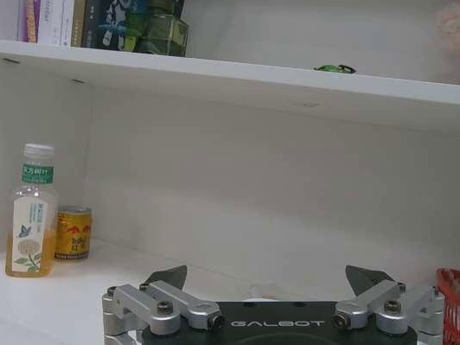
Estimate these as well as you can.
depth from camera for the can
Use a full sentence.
The image puts the can at a depth of 59.0 centimetres.
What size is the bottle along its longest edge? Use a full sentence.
The span of the bottle along its longest direction is 20.4 centimetres.
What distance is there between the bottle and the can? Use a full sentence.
From the bottle to the can it is 9.9 centimetres.
